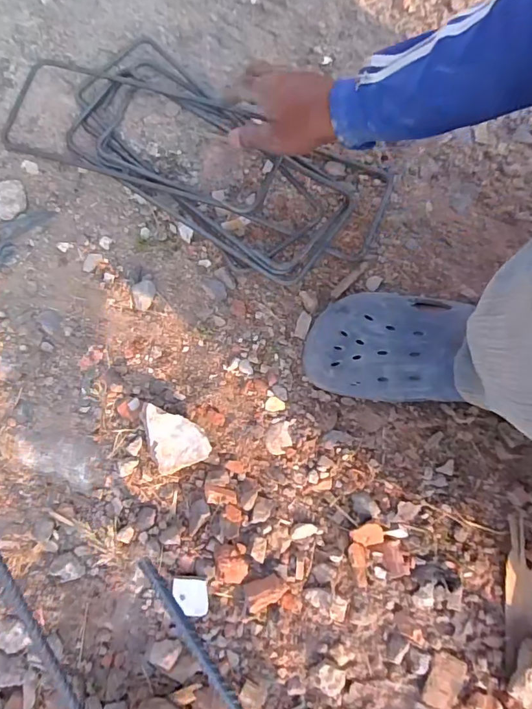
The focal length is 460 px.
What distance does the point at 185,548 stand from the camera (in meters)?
0.461

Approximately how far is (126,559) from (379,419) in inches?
11.84

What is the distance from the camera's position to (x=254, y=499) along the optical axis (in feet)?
1.607

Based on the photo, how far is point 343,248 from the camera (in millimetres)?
549

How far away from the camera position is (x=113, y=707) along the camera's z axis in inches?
17.00

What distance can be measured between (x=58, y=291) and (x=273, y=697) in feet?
1.592

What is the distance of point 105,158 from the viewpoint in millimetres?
533

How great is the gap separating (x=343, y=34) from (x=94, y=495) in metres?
0.671

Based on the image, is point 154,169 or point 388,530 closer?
point 388,530

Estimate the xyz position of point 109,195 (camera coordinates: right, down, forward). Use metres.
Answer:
(-0.199, -0.202, 0.546)

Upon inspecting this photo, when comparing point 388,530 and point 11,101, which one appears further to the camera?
point 11,101

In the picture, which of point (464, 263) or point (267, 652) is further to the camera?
point (464, 263)

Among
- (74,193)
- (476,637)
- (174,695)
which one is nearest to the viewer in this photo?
(174,695)

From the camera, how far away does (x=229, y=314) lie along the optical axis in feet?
1.729

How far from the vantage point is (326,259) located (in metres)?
0.552

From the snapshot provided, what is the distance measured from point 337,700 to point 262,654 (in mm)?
80

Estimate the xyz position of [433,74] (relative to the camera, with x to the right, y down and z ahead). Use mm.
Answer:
(127, -220, 375)

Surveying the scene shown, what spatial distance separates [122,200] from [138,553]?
41.0cm

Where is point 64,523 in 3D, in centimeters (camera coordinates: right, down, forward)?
(-21.3, 17.7, 45.6)

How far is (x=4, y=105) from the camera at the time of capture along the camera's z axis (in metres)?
0.549

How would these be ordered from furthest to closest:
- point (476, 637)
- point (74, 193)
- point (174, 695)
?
point (74, 193) → point (476, 637) → point (174, 695)

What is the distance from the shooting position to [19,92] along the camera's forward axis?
55.4cm

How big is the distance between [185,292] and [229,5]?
42.4 centimetres
